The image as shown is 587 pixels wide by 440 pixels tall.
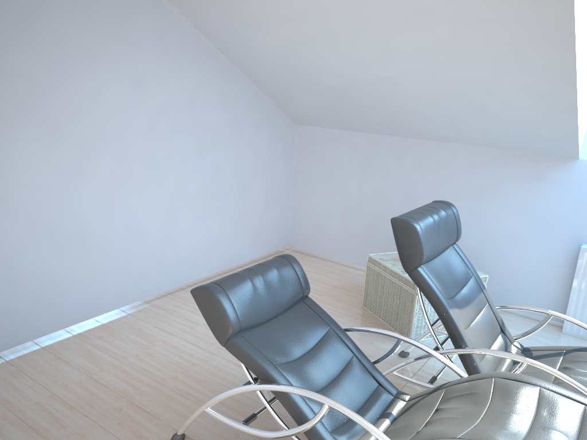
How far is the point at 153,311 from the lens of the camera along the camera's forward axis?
434cm

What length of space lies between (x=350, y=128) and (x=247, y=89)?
1.15 m

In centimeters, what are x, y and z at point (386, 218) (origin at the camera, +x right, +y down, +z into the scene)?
(98, -2, 537)

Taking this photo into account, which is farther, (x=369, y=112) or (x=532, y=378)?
(x=369, y=112)

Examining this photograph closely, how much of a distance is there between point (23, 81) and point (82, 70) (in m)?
0.43

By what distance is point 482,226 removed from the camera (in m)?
4.81

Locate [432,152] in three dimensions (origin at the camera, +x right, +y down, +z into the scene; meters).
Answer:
(1.36, -0.66, 4.96)

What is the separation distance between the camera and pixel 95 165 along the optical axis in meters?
3.80

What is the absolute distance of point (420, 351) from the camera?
3970mm

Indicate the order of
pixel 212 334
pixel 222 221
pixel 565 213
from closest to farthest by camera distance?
1. pixel 212 334
2. pixel 565 213
3. pixel 222 221

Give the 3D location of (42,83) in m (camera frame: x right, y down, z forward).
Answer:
(-1.66, -0.90, 3.35)

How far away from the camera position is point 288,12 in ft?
11.8

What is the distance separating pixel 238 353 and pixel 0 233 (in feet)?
6.38

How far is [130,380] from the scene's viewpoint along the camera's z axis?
3.34 meters

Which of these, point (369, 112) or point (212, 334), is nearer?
point (212, 334)

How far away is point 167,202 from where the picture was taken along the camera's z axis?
4.46 m

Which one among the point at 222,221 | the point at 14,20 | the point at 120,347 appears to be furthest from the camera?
the point at 222,221

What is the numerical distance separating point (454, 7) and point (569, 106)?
48.6 inches

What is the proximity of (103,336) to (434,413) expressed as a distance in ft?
8.52

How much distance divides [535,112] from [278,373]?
9.04ft

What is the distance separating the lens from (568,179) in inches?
170

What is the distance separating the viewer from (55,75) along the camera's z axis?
341 cm

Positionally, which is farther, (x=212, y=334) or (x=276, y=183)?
(x=276, y=183)
